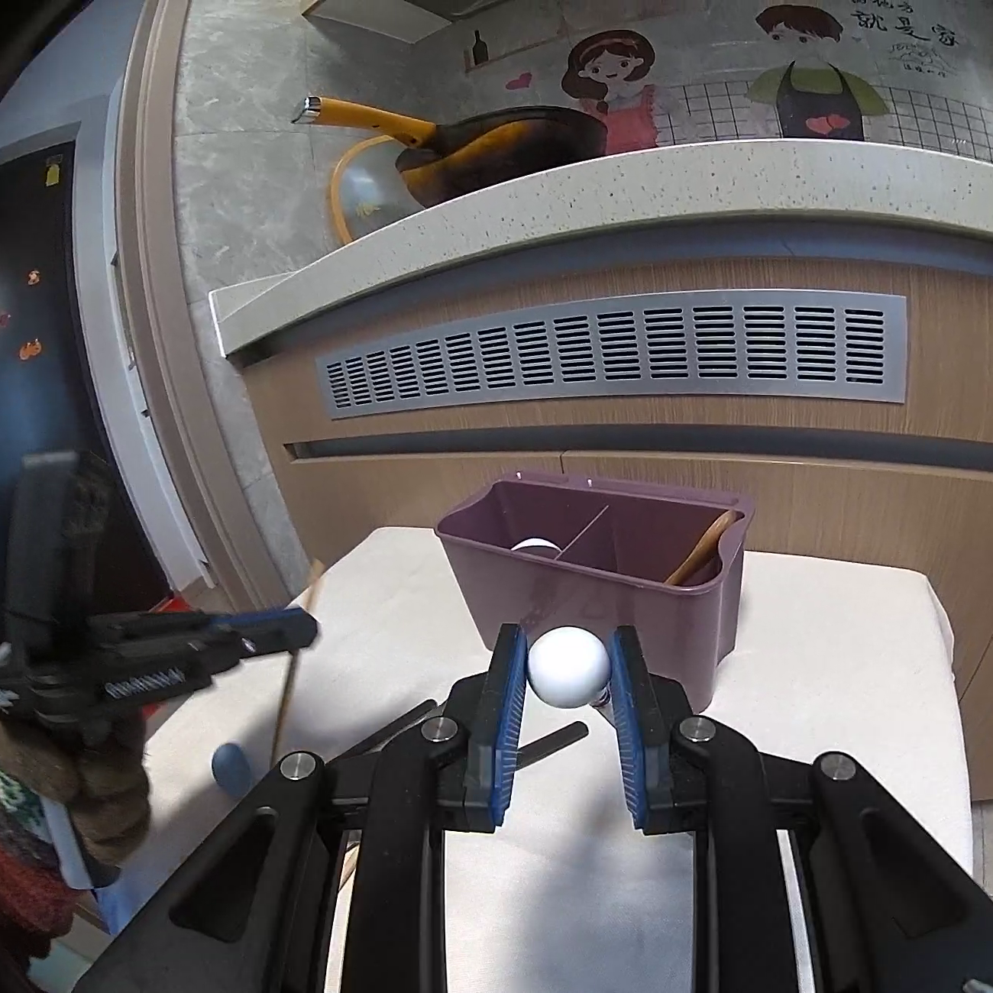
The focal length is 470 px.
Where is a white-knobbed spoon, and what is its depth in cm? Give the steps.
Pixel: (569, 667)
Edges: (569, 626), (569, 709)
Span in pixels = 709 − 626 = 83 px
Physical span ≈ 2.0 cm
Depth = focal length × physical span ÷ span in pixels = 470 × 2.0 ÷ 83 = 11.3 cm
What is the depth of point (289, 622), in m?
0.190
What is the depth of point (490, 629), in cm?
32.3
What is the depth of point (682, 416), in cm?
35.5
